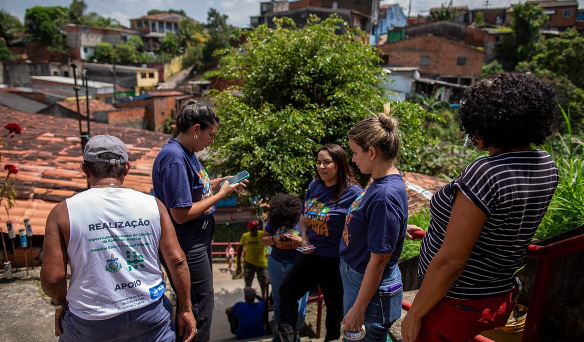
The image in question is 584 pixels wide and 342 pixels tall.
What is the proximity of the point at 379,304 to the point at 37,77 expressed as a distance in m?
37.3

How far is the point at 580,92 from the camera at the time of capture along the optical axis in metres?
18.5

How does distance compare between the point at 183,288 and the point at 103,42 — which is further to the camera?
the point at 103,42

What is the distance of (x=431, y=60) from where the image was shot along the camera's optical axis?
29.9 m

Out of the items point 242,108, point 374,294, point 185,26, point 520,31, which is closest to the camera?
point 374,294

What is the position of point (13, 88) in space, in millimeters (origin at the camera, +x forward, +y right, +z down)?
(25984, -19627, -5801)

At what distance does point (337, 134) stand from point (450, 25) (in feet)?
119

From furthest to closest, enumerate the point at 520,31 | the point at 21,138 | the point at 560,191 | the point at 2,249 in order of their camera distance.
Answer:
the point at 520,31
the point at 21,138
the point at 2,249
the point at 560,191

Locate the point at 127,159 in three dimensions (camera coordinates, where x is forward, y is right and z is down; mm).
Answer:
(2164, -965, -69)

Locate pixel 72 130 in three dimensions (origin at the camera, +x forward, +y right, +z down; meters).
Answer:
(11.58, -6.88, -1.26)

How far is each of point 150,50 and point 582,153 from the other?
2233 inches

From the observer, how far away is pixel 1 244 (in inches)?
164

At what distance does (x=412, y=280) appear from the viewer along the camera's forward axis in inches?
186

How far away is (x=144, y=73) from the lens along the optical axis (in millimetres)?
39062

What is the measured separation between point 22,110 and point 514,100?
22.4m

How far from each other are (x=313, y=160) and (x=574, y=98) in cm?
1969

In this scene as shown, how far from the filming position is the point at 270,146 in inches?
193

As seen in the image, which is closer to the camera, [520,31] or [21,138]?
[21,138]

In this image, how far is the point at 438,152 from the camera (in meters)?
14.8

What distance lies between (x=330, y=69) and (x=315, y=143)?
120cm

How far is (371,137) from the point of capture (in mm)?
2152

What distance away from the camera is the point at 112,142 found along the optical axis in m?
2.04
